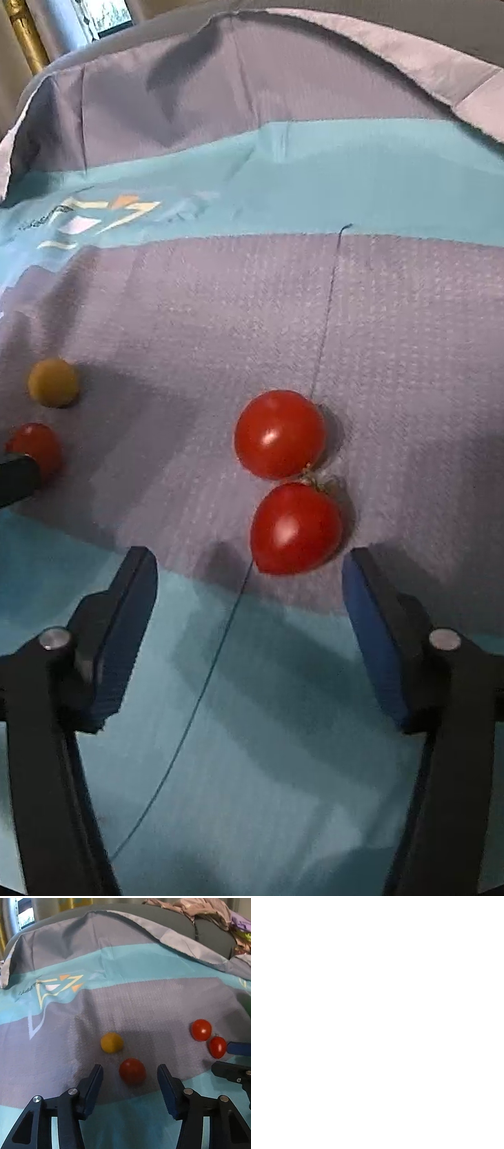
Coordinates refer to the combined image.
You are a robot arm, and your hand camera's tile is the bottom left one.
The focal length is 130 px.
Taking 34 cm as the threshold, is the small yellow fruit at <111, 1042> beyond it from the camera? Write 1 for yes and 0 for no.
0
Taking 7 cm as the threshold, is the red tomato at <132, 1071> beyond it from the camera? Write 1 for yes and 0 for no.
1
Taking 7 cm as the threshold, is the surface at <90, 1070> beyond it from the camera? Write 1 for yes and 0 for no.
1
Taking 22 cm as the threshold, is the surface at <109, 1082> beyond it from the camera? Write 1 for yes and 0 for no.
0
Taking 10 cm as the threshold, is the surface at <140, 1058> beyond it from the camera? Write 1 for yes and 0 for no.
1
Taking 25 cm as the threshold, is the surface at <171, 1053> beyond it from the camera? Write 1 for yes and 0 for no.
0
